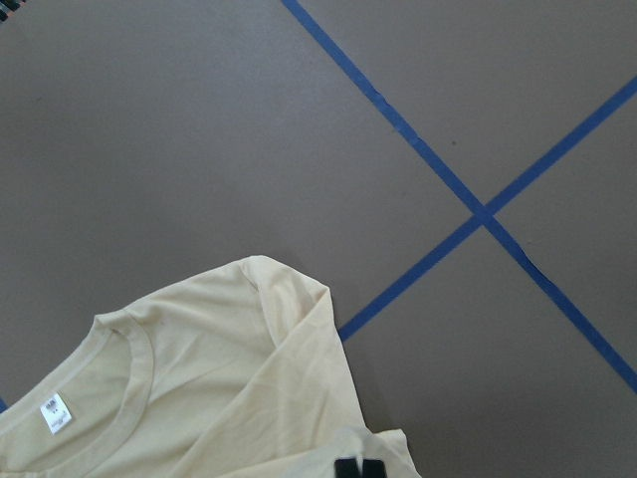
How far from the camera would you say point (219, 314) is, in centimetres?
35.4cm
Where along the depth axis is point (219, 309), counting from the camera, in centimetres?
35.4cm
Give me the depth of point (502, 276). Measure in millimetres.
348mm
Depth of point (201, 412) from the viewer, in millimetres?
357mm
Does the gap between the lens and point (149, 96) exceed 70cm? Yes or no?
no
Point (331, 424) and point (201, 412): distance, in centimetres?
10.1cm
